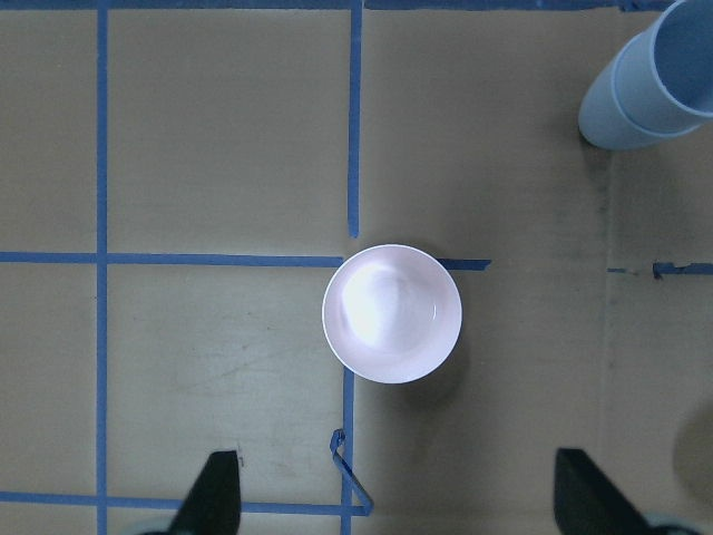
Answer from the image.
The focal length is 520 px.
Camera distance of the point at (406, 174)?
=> Depth: 0.482 metres.
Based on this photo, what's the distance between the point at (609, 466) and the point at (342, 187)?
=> It comes to 0.365 metres.
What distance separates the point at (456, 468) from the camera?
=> 0.491 metres or so.
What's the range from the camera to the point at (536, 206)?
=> The depth is 0.479 metres.
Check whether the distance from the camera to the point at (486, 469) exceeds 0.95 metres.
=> no
